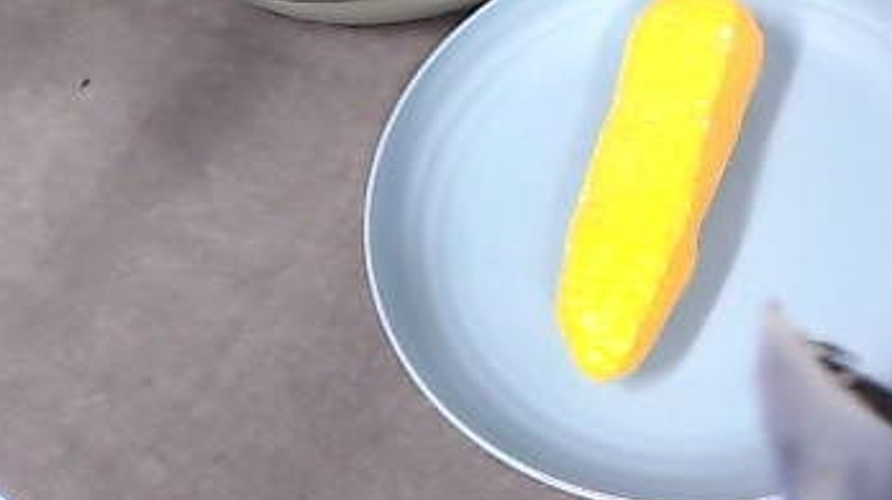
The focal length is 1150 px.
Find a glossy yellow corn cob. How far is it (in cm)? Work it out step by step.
Pixel: (695, 50)
Opposite edges: (592, 163), (711, 202)
Size in pixels = sqrt((711 - 592)^2 + (202 - 163)^2) = 125 px
Actual size: about 3.7 cm
Distance from the camera = focal length * actual size / size in pixels = 1150 * 3.7 / 125 = 34.0 cm
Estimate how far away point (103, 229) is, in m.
0.452
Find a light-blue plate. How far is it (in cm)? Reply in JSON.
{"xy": [877, 206], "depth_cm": 35.1}
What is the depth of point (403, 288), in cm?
37.9
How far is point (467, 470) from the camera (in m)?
0.353
